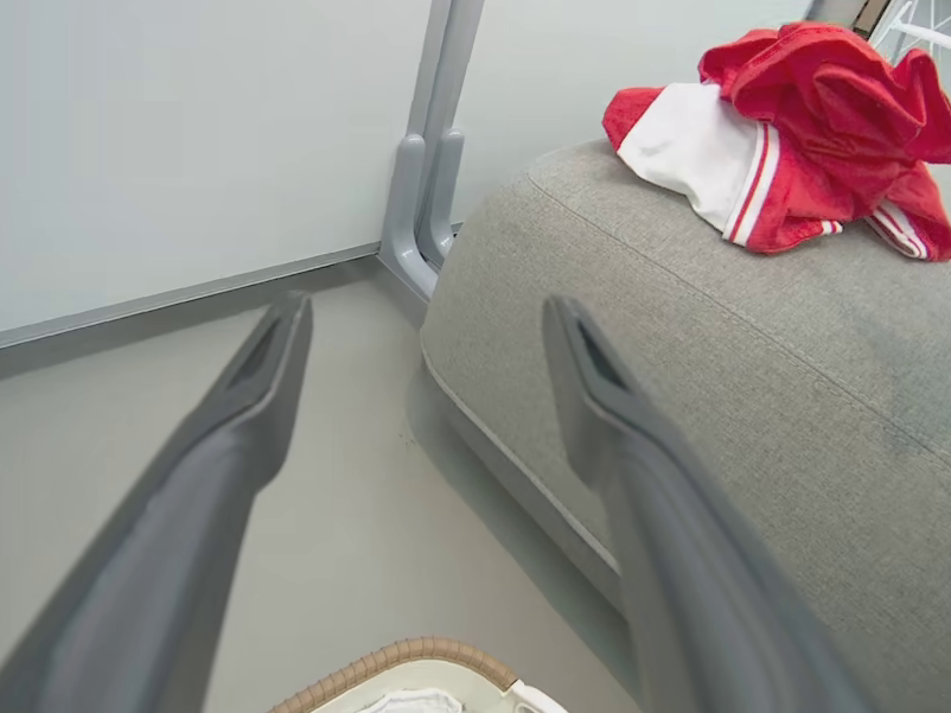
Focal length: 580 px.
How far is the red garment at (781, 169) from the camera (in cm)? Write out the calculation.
Actual size ≈ 15.3 cm
Edges: (778, 250), (789, 25)
Size in pixels = √((789 - 778)² + (250 - 25)²) = 225 px
Depth = focal length × actual size / size in pixels = 580 × 15.3 / 225 = 39.4 cm
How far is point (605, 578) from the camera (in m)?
0.443
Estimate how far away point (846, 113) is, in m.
0.361
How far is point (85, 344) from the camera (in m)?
0.599
